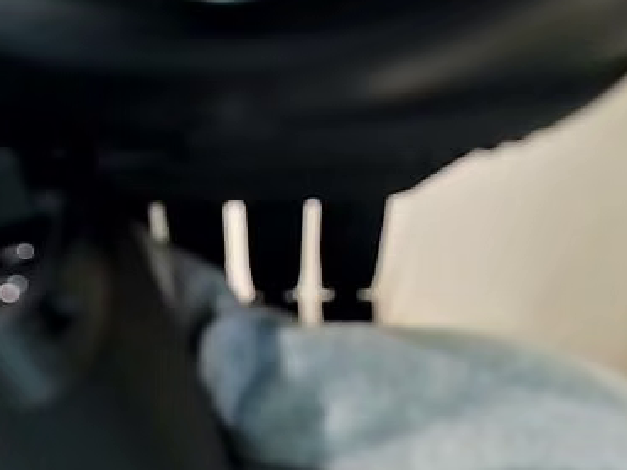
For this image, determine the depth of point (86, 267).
approx. 6.0 cm
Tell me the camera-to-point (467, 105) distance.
approx. 6.8 cm
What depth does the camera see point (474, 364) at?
approx. 9.6 cm
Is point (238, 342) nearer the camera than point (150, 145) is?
no
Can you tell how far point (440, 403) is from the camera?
approx. 9.3 cm
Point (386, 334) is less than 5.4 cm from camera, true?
no
